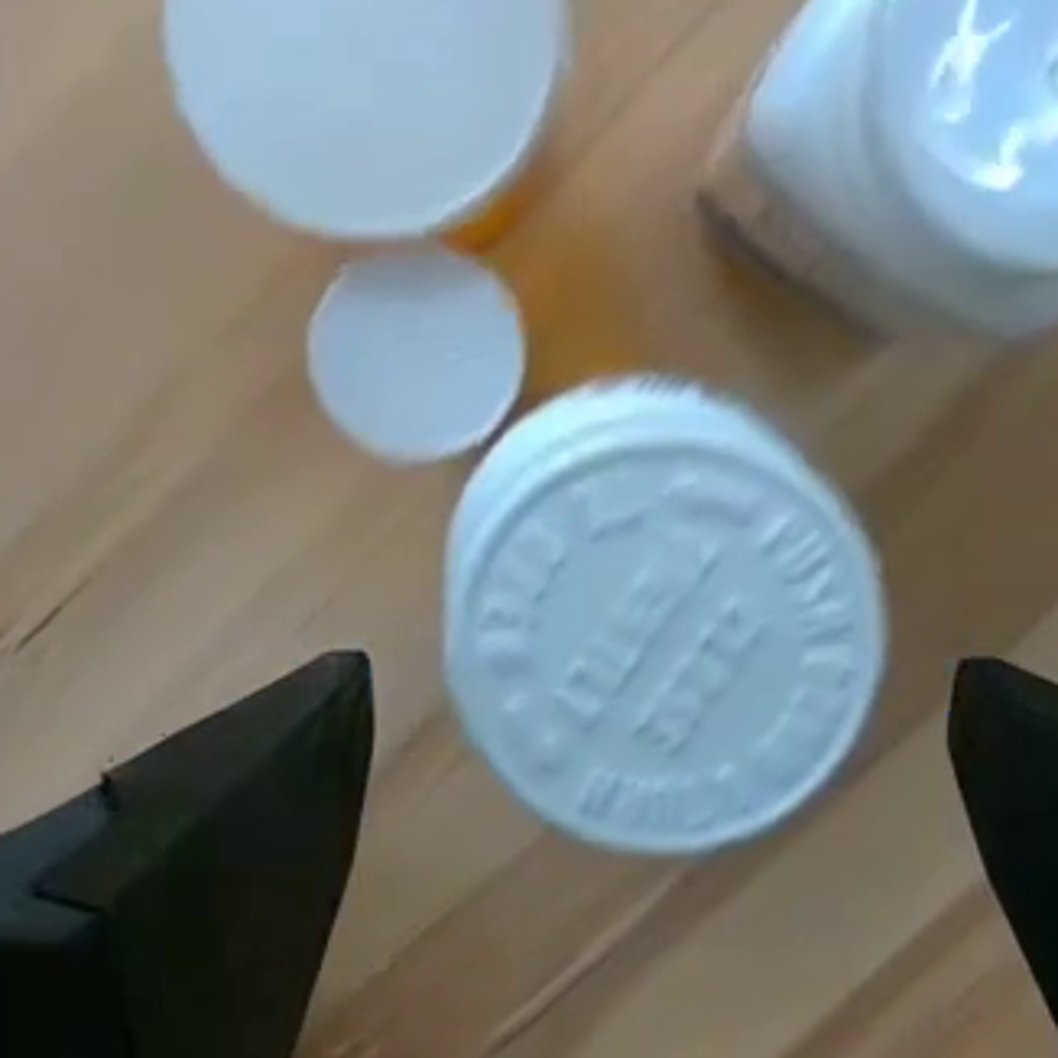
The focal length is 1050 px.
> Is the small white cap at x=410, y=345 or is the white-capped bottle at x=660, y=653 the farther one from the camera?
The small white cap
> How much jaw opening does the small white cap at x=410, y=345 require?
1.1 inches
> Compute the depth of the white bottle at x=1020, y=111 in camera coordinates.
4.3 inches
